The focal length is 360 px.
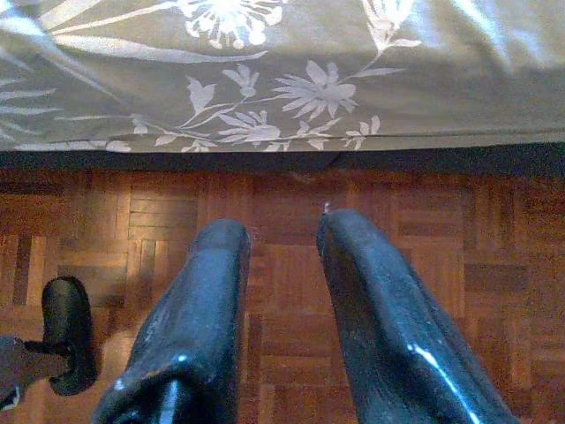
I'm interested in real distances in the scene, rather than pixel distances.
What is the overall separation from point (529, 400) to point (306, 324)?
483 mm

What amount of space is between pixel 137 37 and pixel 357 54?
0.637 ft

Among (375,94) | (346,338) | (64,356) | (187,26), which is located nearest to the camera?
(346,338)

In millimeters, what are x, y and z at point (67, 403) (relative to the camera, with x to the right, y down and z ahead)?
(-390, 358, 654)

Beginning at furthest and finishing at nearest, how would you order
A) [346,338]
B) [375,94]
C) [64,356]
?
[64,356], [375,94], [346,338]

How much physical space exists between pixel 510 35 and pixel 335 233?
0.320 meters

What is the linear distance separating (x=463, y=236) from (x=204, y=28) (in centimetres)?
63.7

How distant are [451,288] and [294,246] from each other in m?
0.329

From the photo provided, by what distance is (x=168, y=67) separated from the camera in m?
0.331

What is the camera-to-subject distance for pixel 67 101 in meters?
0.377

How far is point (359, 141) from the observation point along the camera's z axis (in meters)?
0.482

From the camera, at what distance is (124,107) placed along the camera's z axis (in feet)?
1.290

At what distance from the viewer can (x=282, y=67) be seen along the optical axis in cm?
34.0

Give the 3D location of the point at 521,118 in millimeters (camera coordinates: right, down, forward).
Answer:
(285, -107, 410)

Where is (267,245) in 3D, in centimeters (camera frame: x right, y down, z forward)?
(-2.2, 6.9, 68.7)

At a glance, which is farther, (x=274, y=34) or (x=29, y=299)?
(x=29, y=299)

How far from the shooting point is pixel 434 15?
0.288 m

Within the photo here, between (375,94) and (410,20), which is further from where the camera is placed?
(375,94)

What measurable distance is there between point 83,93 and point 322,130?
0.903 ft

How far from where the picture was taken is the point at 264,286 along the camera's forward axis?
2.255 feet

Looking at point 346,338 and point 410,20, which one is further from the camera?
point 410,20

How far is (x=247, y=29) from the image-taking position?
296 mm

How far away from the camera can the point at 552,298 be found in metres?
0.715
